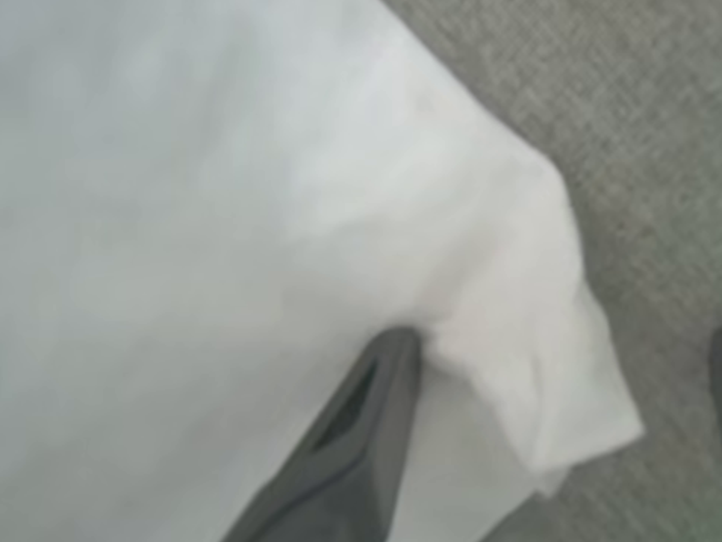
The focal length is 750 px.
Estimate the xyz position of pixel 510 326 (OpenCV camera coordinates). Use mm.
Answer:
(18, 7, 92)

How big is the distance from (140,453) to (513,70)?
2.80 inches

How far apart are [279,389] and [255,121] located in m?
0.035

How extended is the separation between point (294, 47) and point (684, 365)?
6.2 centimetres

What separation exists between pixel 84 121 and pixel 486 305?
0.053m

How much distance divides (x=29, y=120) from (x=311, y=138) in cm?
3.4

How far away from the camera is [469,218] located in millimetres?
90

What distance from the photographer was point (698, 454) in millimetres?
91

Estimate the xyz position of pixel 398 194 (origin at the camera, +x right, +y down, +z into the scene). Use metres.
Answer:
(0.005, -0.009, 0.092)

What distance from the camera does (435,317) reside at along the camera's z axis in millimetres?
96

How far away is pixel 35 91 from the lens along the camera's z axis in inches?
3.95

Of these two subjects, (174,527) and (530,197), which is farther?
(174,527)

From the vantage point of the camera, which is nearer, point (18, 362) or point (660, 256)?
point (660, 256)

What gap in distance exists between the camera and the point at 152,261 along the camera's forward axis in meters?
0.103

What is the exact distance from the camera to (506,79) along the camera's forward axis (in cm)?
8.8

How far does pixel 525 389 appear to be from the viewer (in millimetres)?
92

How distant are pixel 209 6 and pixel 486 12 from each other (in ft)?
0.103

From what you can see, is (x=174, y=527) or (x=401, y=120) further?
(x=174, y=527)

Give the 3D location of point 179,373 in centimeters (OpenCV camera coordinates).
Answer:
(-2.3, 1.4, 10.5)

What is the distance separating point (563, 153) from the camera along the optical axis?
8.8 cm

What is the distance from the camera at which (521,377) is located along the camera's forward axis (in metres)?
0.092
